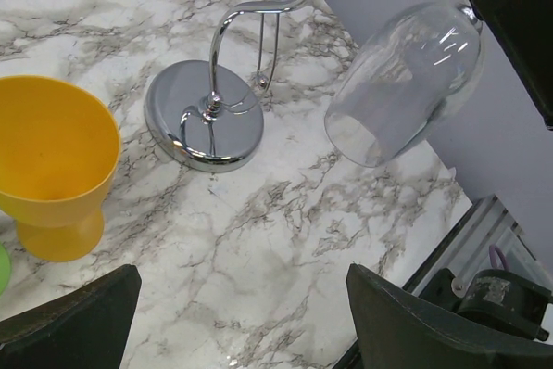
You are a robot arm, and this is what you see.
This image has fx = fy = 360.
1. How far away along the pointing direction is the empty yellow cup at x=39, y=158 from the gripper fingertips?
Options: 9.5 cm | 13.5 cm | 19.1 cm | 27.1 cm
13.5 cm
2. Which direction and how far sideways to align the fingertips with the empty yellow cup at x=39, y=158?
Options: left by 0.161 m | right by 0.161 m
left by 0.161 m
